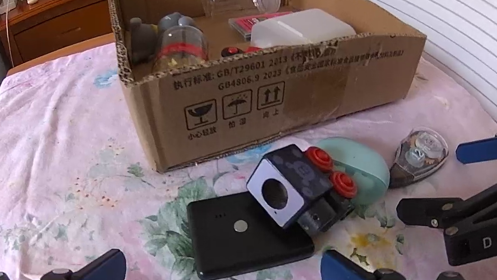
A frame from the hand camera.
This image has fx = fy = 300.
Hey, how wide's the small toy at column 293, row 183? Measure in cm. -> 5.1 cm
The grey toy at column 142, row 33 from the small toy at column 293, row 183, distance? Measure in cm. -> 19.9 cm
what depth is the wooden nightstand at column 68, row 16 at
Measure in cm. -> 83.6 cm
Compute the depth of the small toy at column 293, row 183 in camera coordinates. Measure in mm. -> 150 mm
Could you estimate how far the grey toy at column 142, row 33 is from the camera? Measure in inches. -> 9.7 in
